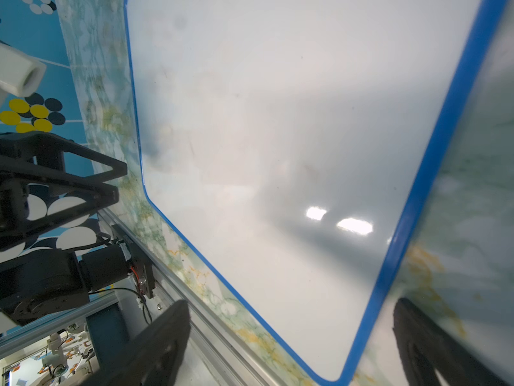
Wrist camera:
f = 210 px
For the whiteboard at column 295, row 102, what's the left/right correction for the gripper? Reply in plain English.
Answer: It's 0.4 cm to the right.
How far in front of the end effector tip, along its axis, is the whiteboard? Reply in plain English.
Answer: 5.1 cm from the fingertips.
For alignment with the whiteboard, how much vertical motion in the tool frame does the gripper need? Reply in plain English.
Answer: Estimate: 7.6 cm up.
